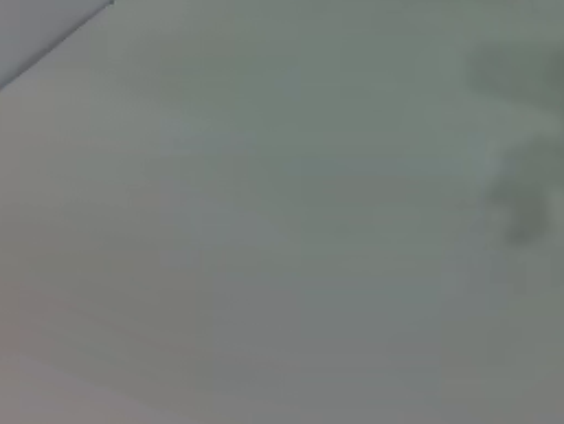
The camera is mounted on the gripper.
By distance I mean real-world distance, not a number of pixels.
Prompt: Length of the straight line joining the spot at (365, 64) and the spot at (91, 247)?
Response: Around 176mm.

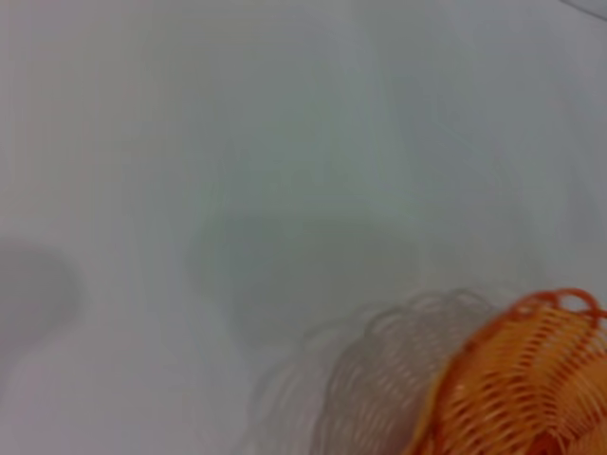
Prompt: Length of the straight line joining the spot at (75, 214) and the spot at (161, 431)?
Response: Around 73mm.

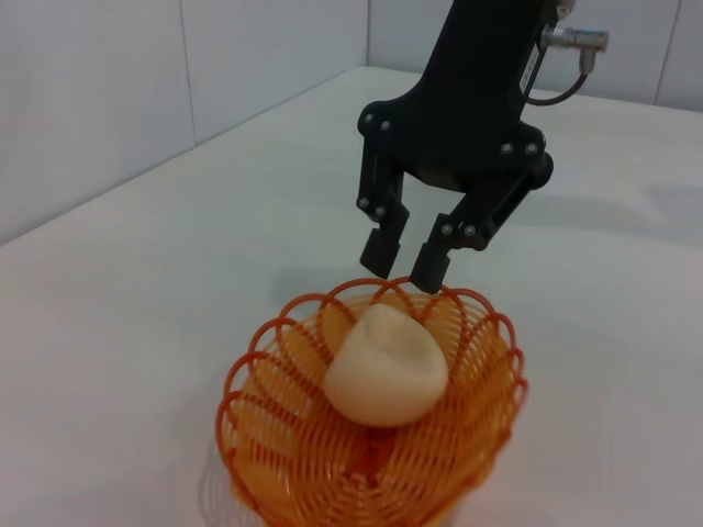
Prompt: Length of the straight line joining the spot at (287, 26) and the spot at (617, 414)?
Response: Around 571mm.

